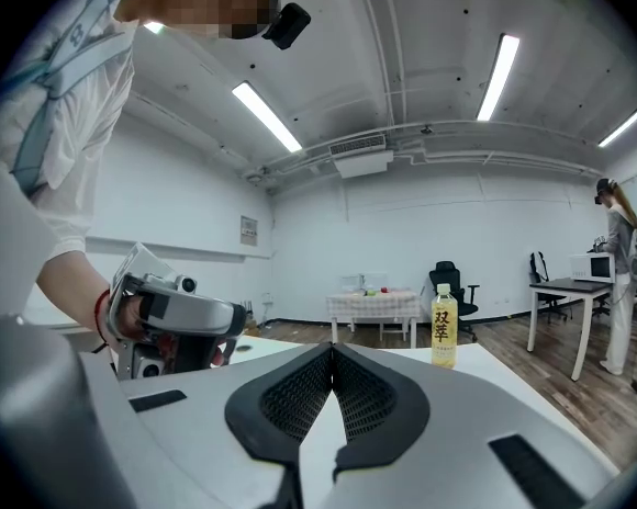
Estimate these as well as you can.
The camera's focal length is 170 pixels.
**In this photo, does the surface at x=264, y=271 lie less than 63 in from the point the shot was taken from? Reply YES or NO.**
NO.

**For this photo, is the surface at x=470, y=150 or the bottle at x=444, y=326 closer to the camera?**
bottle at x=444, y=326

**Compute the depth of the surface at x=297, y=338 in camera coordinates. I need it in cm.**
252.6

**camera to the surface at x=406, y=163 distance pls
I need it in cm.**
268.6

